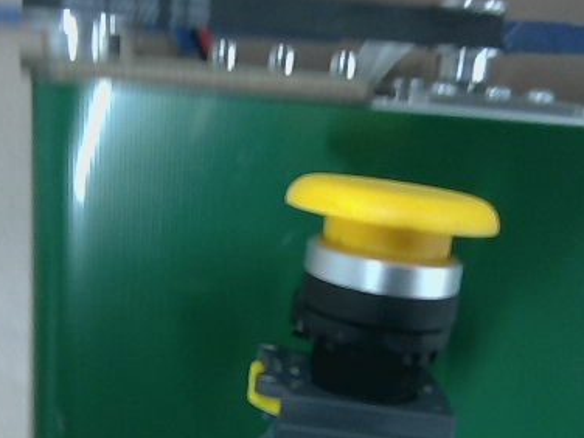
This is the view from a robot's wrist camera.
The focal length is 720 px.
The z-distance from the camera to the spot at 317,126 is 16.9 cm.
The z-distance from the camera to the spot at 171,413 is 18.5 cm.
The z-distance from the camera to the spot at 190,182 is 17.1 cm.
